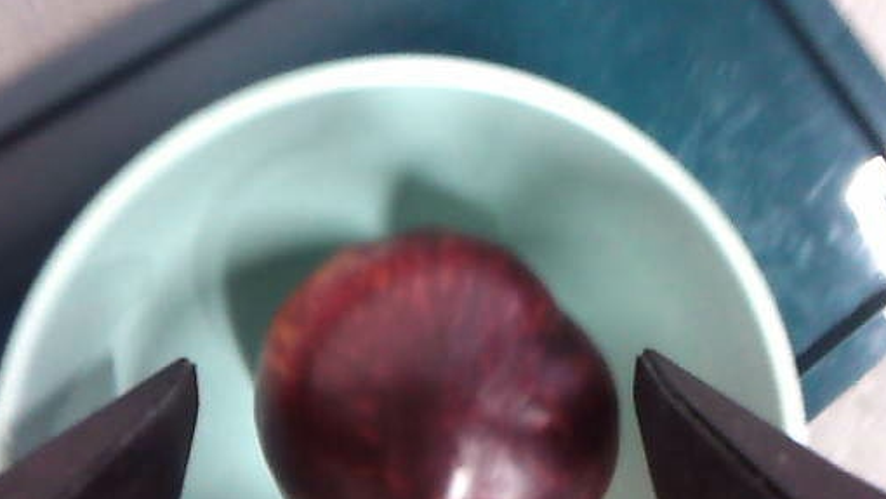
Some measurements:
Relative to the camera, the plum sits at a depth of 4 inches.
